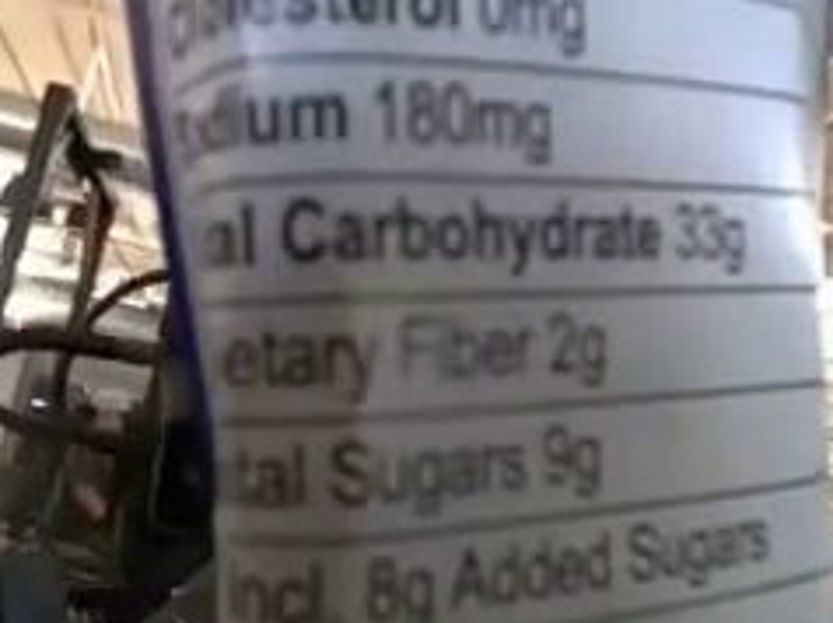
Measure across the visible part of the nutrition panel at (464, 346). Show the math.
Physical size ~ 3.5 cm
Endpoints: (197, 346), (817, 346)
Size in the image = 817 - 197 = 620 px
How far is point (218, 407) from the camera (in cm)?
6.0
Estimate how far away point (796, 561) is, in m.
0.061
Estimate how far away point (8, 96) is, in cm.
523.1
